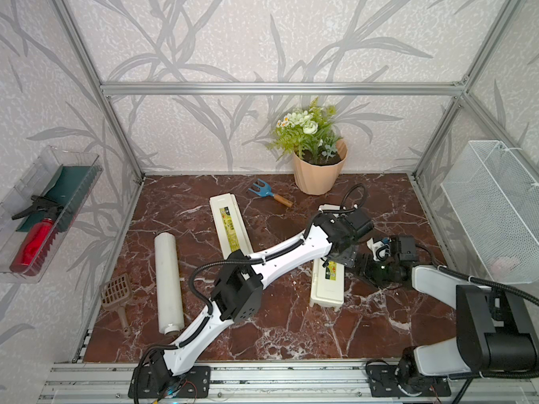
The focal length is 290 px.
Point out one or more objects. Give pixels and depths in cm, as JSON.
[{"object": "left plastic wrap roll", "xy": [168, 281], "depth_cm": 88.3}, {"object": "potted green plant", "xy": [319, 161], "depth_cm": 111.1}]
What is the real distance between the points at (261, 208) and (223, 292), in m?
0.557
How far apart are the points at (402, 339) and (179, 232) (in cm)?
77.9
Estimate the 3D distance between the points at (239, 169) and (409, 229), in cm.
70.5
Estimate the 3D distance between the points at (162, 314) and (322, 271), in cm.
46.8
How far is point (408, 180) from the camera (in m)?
1.212
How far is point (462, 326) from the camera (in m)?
0.477
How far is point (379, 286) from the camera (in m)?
0.847
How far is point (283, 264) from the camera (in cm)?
57.2
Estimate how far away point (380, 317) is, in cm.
86.1
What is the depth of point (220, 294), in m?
0.597
